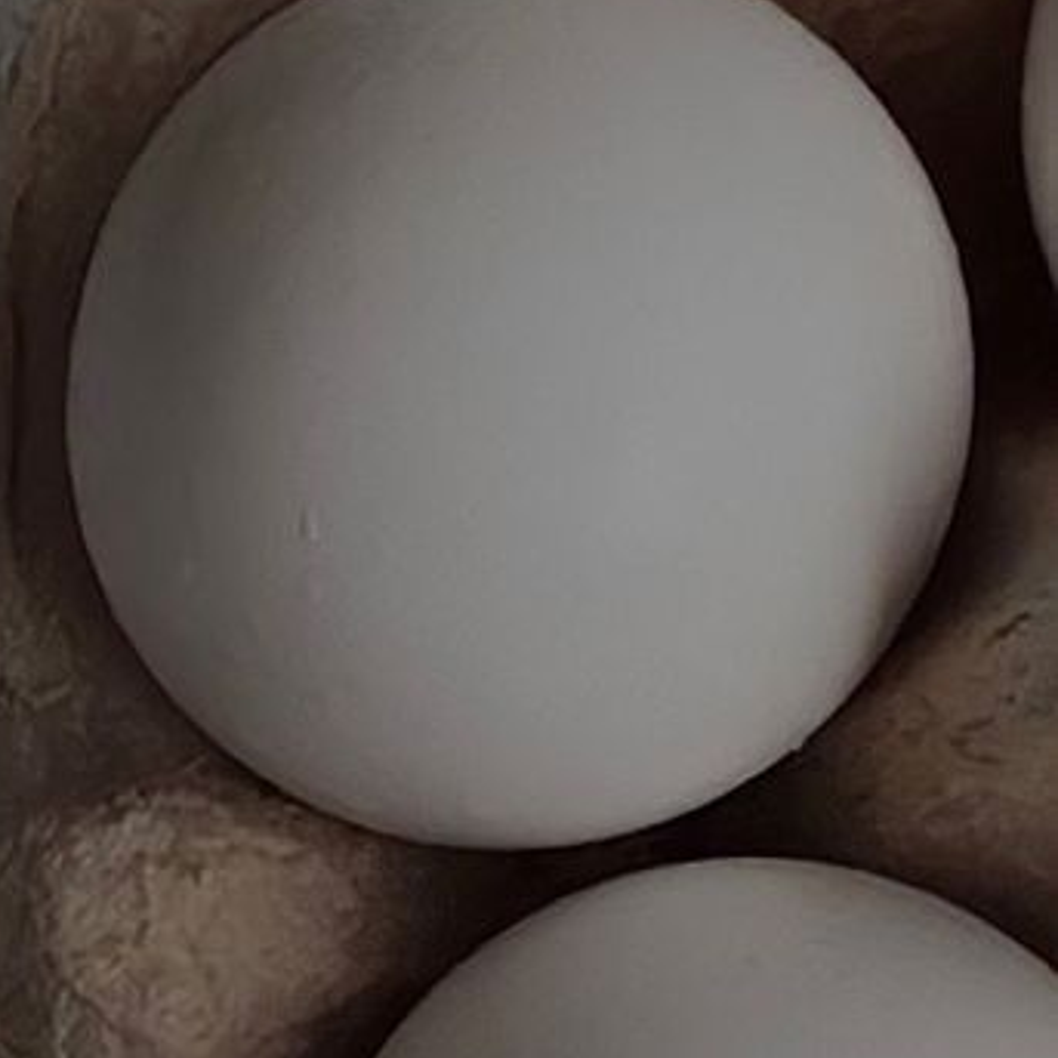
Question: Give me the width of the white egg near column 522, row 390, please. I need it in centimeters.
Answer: Around 4.4 cm across.

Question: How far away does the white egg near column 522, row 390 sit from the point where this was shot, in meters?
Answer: 0.293 m, roughly.

